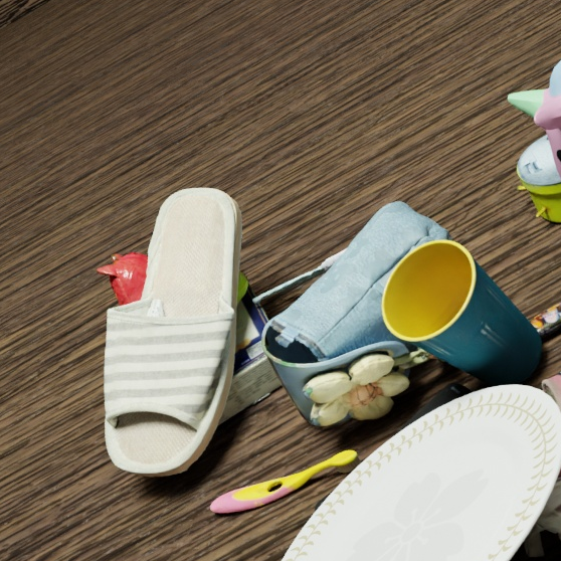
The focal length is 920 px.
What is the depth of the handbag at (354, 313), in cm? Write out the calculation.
Opposite edges: (282, 385), (447, 231)
Physical size across the line of sight ≈ 18.4 cm
Apparent size = √((447 - 282)² + (385 - 231)²) = 226 px
Depth = focal length × physical size / apparent size = 920 × 18.4 / 226 = 74.9 cm
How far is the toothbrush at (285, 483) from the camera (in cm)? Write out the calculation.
Opposite edges: (210, 510), (356, 458)
Physical size across the line of sight ≈ 12.4 cm
Apparent size = √((356 - 210)² + (510 - 458)²) = 155 px
Depth = focal length × physical size / apparent size = 920 × 12.4 / 155 = 73.6 cm
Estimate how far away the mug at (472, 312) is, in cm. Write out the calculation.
Opposite edges: (388, 278), (541, 357)
Physical size across the line of sight ≈ 12.8 cm
Apparent size = √((541 - 388)² + (357 - 278)²) = 172 px
Depth = focal length × physical size / apparent size = 920 × 12.8 / 172 = 68.5 cm
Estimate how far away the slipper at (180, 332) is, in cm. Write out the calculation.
Opposite edges: (180, 190), (165, 476)
Physical size across the line of sight ≈ 25.3 cm
Apparent size = √((180 - 165)² + (476 - 190)²) = 286 px
Depth = focal length × physical size / apparent size = 920 × 25.3 / 286 = 81.4 cm
